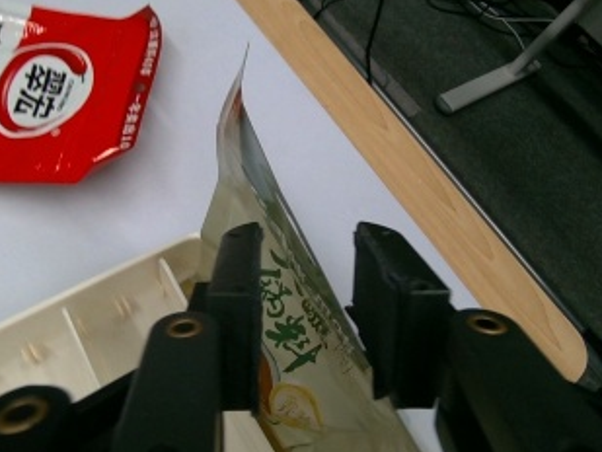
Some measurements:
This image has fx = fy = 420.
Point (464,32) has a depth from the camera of 5.2 ft.
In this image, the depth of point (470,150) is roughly 4.5 ft.
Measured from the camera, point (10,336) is 0.6 ft away.
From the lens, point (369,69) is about 4.5 ft away.
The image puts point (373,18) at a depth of 4.9 ft.
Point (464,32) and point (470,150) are 1.8 ft apart.
